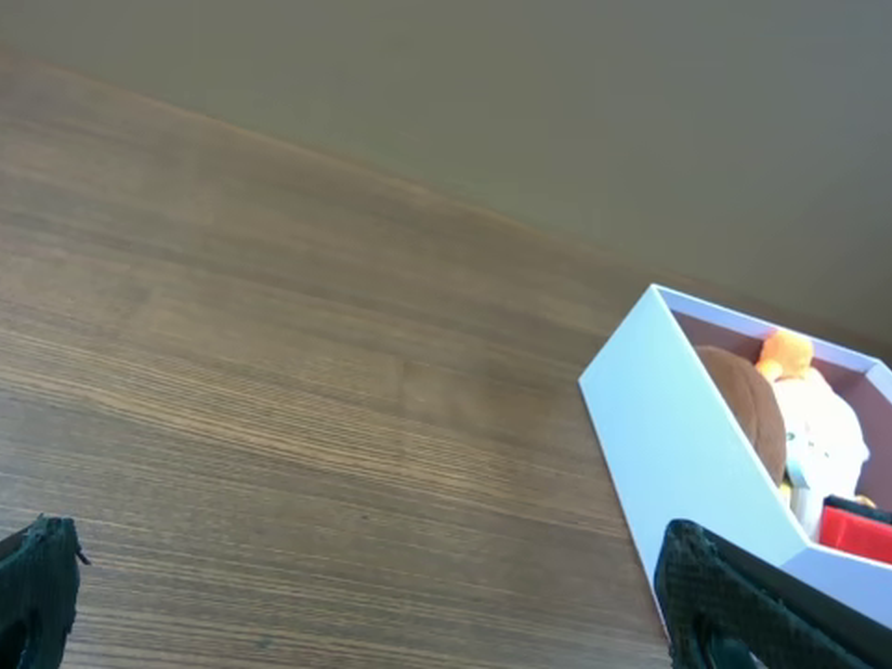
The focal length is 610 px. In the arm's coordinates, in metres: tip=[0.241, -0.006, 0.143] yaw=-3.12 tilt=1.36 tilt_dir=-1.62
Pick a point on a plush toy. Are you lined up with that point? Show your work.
Plush toy: pixel (738, 381)
Where the gripper would land if lowered vertically: below the image
Offset right in the image ≈ 0.241 m
Offset up in the image ≈ 0.192 m
Image right, in the arm's axes = (cos(yaw), sin(yaw)) = (cos(-3.12), sin(-3.12)) = (-1.000, -0.022)
Image up, in the arm's axes = (-sin(yaw), cos(yaw)) = (0.022, -1.000)
Move = offset right × image right + offset up × image up = 0.241 × (-1.000, -0.022) + 0.192 × (0.022, -1.000) = (-0.237, -0.197) m
Target = tip + move = (0.241, -0.006) + (-0.237, -0.197) = (0.004, -0.203) m
Distance to move = √((-0.237)² + (-0.197)²) = 0.308 m
Lined up (within 0.02 m)? 0.308 ≥ 0.02, so no
